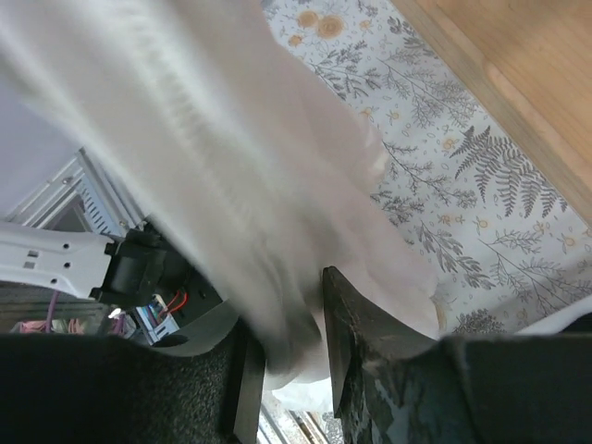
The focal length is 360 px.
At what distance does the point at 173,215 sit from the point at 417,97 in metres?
0.456

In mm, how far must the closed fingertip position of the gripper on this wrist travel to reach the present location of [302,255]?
21

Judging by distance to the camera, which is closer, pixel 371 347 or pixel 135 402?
pixel 135 402

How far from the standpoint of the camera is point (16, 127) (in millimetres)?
553

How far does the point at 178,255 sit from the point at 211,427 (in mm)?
463

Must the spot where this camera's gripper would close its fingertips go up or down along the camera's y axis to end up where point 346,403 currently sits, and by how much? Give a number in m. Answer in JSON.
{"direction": "down", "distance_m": 0.021}

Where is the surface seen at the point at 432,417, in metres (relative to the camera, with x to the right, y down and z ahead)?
(0.014, 0.020, 0.038)

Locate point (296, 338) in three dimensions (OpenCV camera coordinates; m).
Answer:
(-0.001, 0.040, 0.130)

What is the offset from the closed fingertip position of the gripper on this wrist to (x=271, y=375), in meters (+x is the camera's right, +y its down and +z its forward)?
(-0.009, 0.033, -0.025)

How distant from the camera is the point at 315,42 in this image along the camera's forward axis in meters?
0.533

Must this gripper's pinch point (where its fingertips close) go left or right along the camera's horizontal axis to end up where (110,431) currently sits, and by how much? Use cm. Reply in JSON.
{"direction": "left", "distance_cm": 1.6}

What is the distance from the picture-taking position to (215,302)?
1.611 ft

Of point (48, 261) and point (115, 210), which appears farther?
point (115, 210)

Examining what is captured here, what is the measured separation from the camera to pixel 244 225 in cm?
10.7

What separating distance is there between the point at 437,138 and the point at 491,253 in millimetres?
156

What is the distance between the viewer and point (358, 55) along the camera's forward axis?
50.9 centimetres

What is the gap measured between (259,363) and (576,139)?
0.464m

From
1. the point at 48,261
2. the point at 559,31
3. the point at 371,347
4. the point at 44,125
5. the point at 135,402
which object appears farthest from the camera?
the point at 44,125

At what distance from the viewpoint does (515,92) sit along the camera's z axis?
387 millimetres

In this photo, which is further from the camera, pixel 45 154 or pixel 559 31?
pixel 45 154

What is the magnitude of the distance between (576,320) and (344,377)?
0.294 m

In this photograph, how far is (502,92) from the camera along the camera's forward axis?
393mm

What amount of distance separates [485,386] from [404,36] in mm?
554

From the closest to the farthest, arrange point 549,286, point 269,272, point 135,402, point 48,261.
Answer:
point 135,402 < point 269,272 < point 48,261 < point 549,286

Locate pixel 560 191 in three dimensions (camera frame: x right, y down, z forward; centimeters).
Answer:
(29.1, -3.9, 39.9)

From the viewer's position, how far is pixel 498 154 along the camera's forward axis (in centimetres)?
43.1

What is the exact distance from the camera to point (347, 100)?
499 mm
